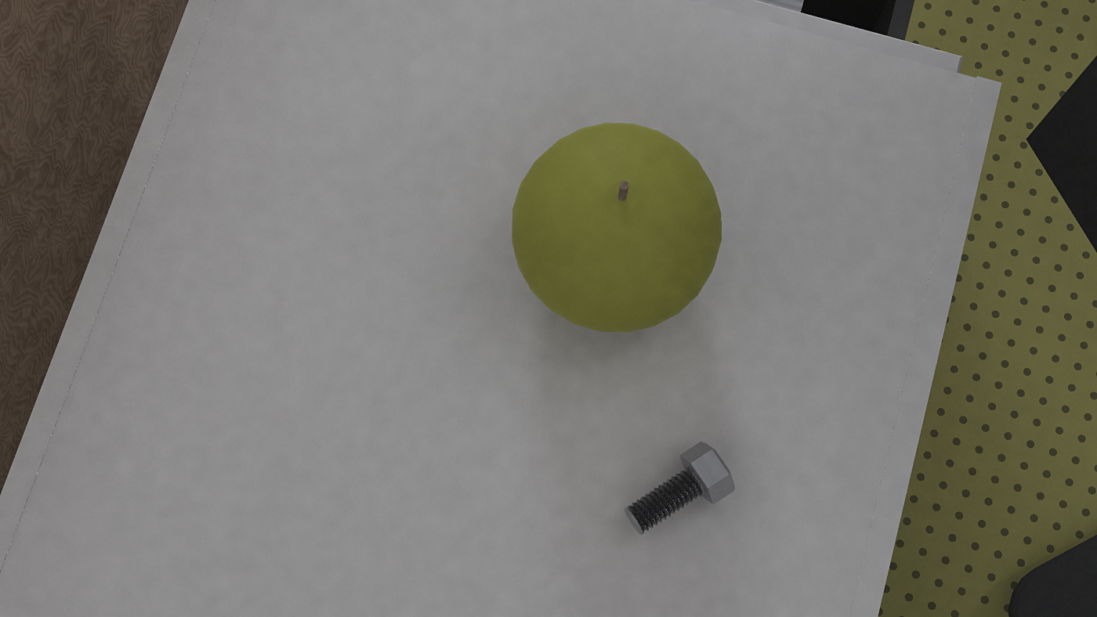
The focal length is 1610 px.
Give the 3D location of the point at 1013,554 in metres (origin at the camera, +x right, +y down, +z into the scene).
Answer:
(0.219, 0.116, 0.757)

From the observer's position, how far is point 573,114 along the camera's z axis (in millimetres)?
525

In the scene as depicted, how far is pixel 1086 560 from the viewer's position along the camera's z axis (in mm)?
747

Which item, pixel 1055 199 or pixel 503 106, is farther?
pixel 1055 199

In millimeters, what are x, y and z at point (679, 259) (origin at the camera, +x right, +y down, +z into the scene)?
(38, -14, 460)

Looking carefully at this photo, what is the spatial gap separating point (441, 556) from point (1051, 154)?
1.102ft

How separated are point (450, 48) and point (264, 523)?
0.166 metres

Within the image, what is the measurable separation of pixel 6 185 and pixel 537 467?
0.839ft

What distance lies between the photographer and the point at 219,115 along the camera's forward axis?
52.2cm

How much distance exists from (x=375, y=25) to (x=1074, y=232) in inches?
16.51

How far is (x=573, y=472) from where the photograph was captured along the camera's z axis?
49.4 centimetres

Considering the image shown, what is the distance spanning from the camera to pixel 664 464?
495 mm

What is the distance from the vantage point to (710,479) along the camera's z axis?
0.479m

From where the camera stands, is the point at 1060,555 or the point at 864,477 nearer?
the point at 864,477

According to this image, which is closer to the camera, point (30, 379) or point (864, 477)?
point (864, 477)

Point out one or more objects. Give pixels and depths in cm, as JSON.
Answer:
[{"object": "bolt", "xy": [683, 488], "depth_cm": 48.2}]

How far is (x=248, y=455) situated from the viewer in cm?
49.4

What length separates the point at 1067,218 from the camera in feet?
2.626
